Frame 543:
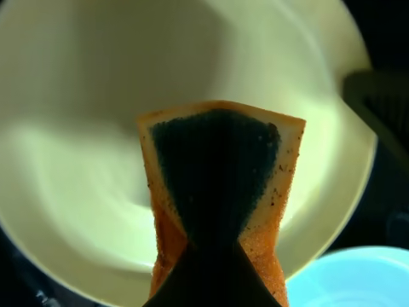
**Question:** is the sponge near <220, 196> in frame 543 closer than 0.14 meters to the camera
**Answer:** yes

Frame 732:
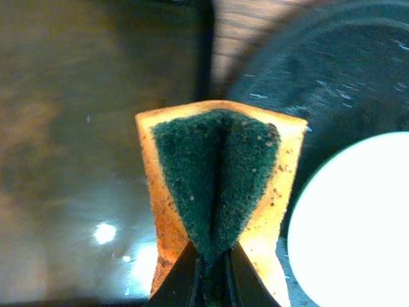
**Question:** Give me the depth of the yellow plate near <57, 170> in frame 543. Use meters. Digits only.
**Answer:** 0.137

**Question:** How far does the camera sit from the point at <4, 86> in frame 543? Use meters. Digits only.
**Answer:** 0.121

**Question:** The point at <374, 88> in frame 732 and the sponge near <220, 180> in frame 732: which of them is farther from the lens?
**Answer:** point at <374, 88> in frame 732

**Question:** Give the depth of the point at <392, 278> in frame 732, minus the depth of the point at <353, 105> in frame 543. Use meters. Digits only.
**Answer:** 0.152

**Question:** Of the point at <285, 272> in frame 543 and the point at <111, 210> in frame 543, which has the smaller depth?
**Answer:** point at <111, 210> in frame 543

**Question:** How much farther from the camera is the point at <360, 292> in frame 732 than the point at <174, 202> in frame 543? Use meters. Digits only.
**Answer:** 0.204

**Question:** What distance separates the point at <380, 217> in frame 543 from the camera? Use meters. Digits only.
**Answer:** 0.173

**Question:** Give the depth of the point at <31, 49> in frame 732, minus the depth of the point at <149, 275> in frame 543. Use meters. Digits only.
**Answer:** 0.036

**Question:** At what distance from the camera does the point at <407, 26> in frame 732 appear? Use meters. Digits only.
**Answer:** 0.251

